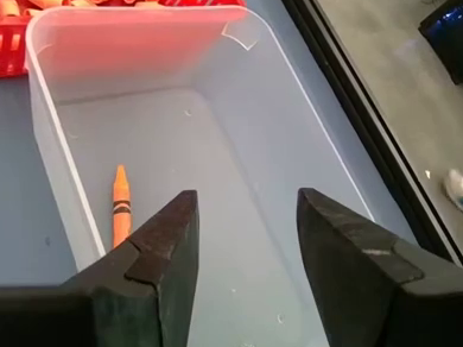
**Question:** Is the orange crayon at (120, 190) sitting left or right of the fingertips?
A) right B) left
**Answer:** B

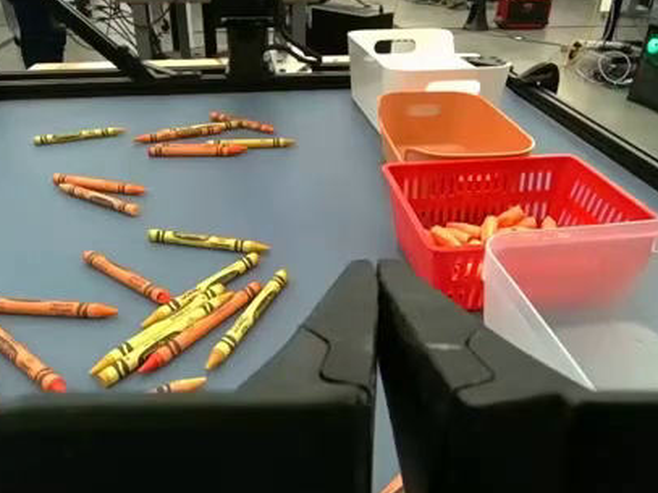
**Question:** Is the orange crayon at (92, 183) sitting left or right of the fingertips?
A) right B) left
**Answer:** B

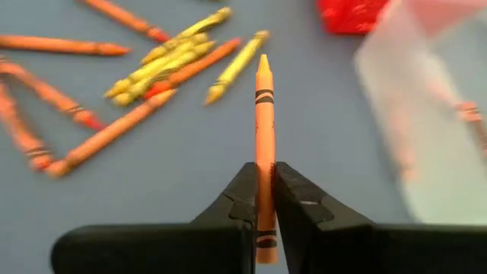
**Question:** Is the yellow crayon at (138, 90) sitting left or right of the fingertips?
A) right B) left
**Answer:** B

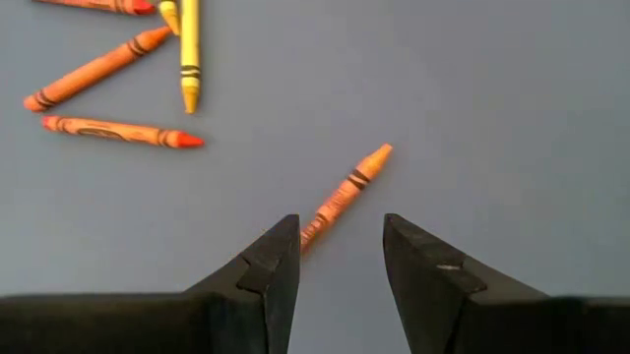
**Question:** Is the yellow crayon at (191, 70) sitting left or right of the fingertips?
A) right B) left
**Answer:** B

